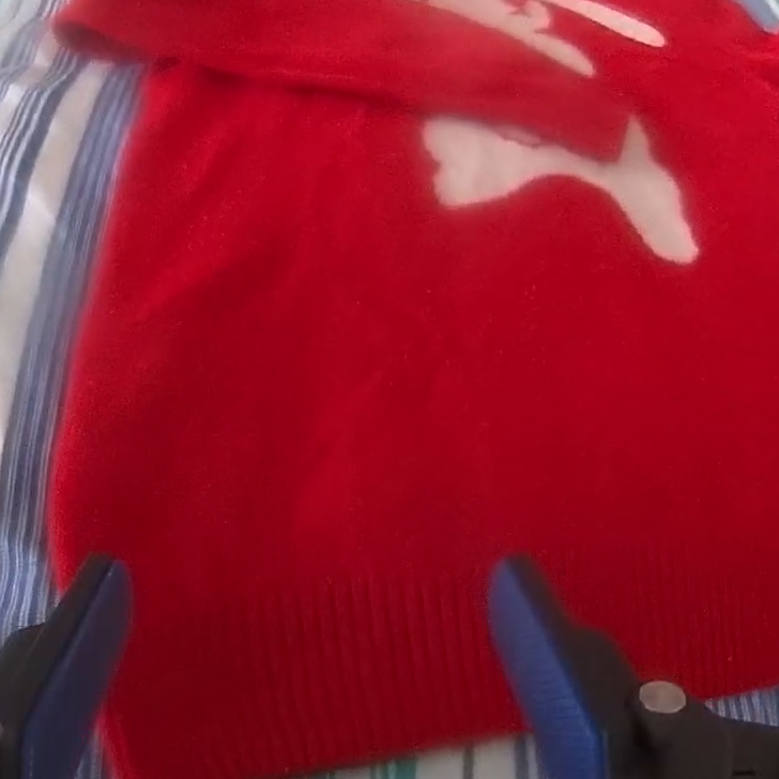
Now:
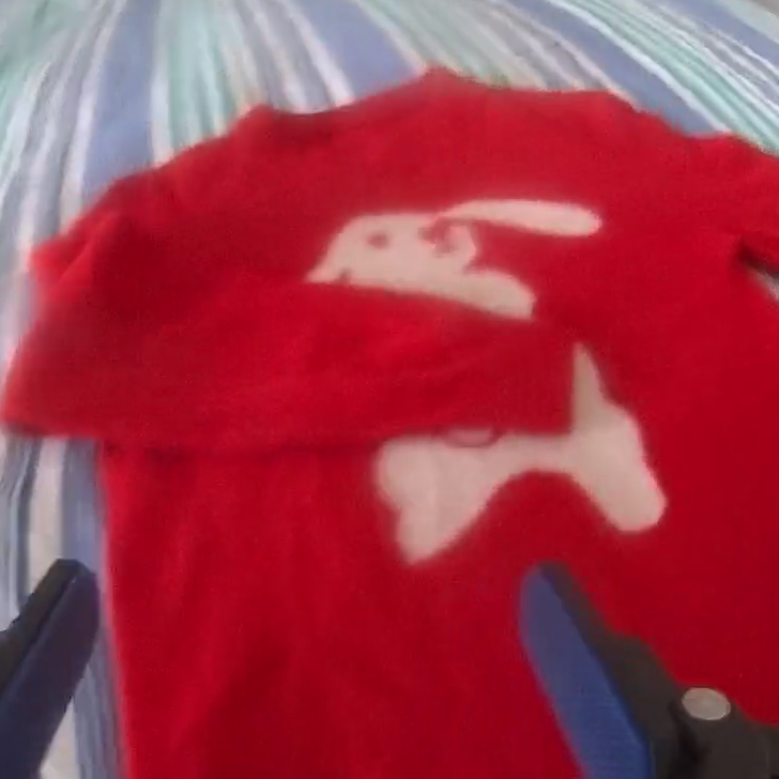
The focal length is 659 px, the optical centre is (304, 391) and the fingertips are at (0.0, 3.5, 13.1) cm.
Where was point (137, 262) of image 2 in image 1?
out of view
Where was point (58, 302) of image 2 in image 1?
out of view
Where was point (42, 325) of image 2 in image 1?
out of view
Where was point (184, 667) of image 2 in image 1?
[180, 242]
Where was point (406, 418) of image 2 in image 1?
[459, 103]
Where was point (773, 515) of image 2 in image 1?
out of view
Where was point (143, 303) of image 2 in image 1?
out of view
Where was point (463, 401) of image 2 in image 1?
[517, 108]
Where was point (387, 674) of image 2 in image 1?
[396, 295]
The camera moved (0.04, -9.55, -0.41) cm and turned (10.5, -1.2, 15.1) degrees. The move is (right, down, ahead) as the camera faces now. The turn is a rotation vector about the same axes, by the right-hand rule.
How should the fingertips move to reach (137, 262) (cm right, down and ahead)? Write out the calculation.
In image 1: out of view, so can't triangulate
Estimated depth ~ 33.3 cm
Right of the camera ~ -8.8 cm
Down from the camera ~ -6.7 cm
Offset = (right, down, depth) - fingertips = (-8.8, -6.7, 33.3) - (0.0, 3.5, 13.1) = (-8.8, -10.2, 20.2) cm
Would closing now pinch that exact spot? no
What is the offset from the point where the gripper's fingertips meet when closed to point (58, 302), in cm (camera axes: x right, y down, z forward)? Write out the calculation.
In image 1: out of view, so can't triangulate
Estimated depth ~ 32.2 cm
Right of the camera ~ -12.7 cm
Down from the camera ~ -4.6 cm
Offset = (right, down, depth) - fingertips = (-12.7, -4.6, 32.2) - (0.0, 3.5, 13.1) = (-12.7, -8.1, 19.1) cm
Would closing now pinch that exact spot? no
